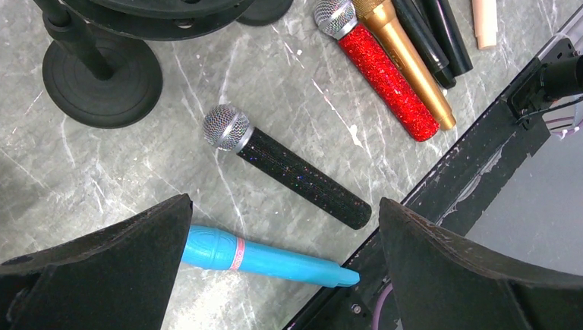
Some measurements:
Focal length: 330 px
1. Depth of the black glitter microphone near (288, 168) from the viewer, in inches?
15.0 in
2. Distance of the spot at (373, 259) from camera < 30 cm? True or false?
False
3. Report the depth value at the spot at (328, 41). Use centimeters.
44.1 cm
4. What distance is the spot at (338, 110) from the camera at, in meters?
0.444 m
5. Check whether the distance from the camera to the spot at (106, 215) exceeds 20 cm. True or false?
True
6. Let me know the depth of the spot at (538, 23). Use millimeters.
581 mm
